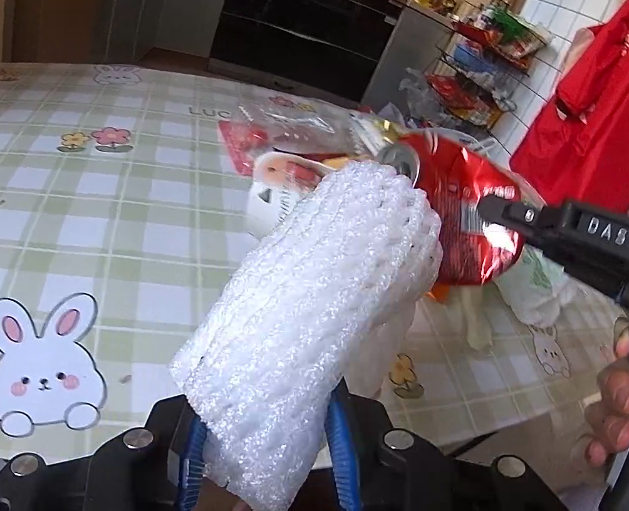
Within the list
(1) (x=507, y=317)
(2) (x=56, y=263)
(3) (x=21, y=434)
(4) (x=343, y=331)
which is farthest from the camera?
(1) (x=507, y=317)

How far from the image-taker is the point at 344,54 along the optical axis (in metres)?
1.946

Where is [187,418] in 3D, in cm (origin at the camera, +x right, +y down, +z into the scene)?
(-3.1, 4.0, 8.6)

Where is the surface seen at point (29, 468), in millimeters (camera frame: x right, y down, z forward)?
(-56, 44, 53)

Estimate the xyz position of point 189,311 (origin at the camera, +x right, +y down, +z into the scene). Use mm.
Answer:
(-81, 37, 240)

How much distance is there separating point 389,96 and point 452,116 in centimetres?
56.1

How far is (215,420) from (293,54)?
217.7cm

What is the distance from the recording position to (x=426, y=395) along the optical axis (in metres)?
0.265

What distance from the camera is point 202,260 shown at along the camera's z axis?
0.907 ft

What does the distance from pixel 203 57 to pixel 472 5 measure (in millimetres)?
1516

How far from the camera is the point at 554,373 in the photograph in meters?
0.351

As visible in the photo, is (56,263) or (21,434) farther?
(56,263)

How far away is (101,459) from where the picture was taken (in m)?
0.061

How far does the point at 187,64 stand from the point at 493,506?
2.195 metres

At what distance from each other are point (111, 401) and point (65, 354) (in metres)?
0.041

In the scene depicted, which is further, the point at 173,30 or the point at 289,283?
the point at 173,30

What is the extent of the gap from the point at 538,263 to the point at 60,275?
401 mm

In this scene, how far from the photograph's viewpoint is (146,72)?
1.655 feet

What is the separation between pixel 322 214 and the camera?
0.481 ft

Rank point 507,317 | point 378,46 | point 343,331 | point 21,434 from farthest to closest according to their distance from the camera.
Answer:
point 378,46
point 507,317
point 21,434
point 343,331

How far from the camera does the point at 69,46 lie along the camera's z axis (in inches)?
26.78

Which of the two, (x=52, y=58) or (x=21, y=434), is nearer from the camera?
(x=21, y=434)

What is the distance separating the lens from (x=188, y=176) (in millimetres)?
346
